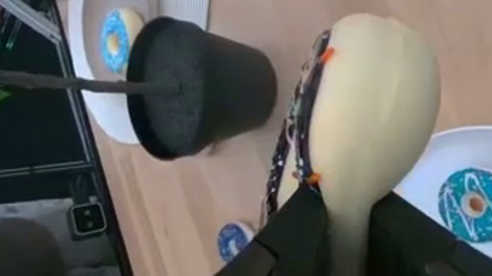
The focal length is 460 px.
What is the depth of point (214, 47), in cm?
36.9
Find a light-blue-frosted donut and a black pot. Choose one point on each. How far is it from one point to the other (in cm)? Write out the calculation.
Light-blue-frosted donut: pixel (477, 201), depth ≈ 28.6 cm
Black pot: pixel (221, 71), depth ≈ 36.5 cm
Gap across the image ≈ 19.4 cm
Depth gap = 36.5 - 28.6 = 7.9 cm
Distance = sqrt(gap across the image^2 + depth gap^2) = sqrt(19.4^2 + 7.9^2) = 20.9 cm
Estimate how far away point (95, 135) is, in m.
0.71
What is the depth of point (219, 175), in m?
0.50
